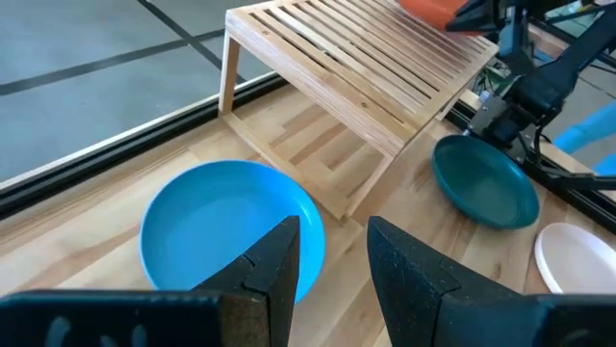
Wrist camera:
farther item, pixel x=290, y=105 vs pixel x=81, y=93:
Pixel x=81, y=93.
pixel x=536, y=228 distance from lens:
53.8 centimeters.
pixel x=532, y=220 to pixel x=314, y=84 dist:
42.8 centimeters.
distance camera to pixel x=393, y=114:
32.1 centimeters.
lens-to-pixel x=72, y=15 distance:
183.0 centimeters.
z offset pixel x=532, y=220 from pixel x=314, y=84:
16.9 centimeters.
